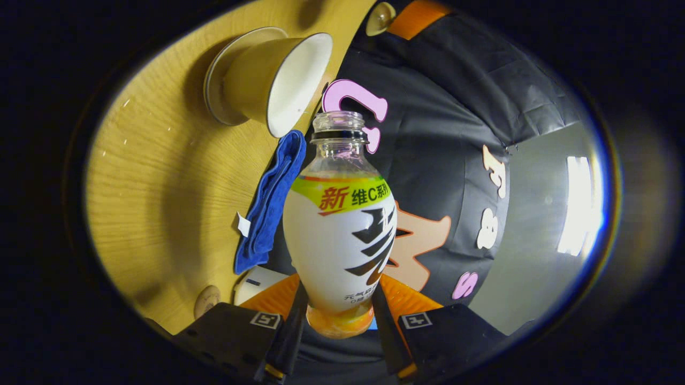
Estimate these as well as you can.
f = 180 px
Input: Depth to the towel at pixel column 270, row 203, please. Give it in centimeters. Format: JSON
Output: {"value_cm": 37.2}
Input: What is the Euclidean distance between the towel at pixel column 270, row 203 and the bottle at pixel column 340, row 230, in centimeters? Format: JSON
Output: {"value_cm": 34.6}
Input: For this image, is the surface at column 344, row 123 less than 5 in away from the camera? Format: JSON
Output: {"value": true}
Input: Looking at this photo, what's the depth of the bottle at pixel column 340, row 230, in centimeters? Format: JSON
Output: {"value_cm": 6.8}
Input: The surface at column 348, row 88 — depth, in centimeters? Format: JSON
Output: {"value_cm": 59.3}
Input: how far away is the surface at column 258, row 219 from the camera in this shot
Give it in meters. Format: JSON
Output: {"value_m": 0.333}
